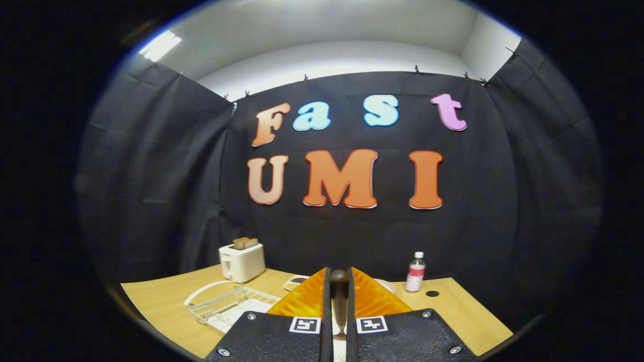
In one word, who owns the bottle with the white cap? Unknown; the photo can't tell me that.
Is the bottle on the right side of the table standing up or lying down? The bottle is standing upright.
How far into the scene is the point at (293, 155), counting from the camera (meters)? 0.926
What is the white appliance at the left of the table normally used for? Toasting bread.
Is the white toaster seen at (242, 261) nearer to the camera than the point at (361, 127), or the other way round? white toaster seen at (242, 261)
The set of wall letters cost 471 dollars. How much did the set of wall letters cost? 471 dollars.
